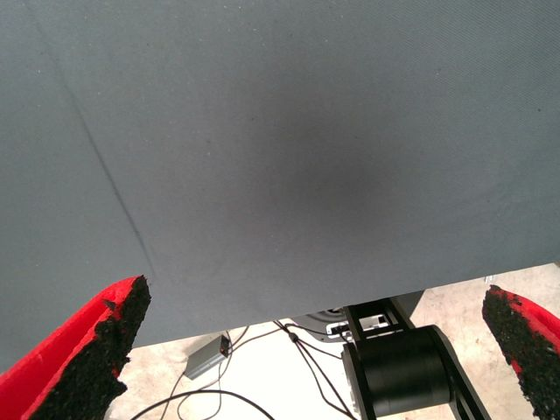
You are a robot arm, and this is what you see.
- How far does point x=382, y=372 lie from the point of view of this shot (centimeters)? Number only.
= 55.9
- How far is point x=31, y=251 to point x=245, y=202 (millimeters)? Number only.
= 175
